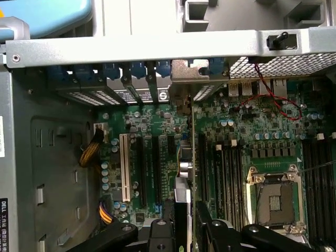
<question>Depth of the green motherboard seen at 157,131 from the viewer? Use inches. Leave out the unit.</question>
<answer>10.9</answer>
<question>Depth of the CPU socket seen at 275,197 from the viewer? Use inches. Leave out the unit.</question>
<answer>10.9</answer>
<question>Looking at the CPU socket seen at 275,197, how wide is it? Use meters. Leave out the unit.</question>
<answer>0.076</answer>
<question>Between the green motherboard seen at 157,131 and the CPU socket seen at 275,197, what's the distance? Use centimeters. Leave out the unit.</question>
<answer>18.2</answer>
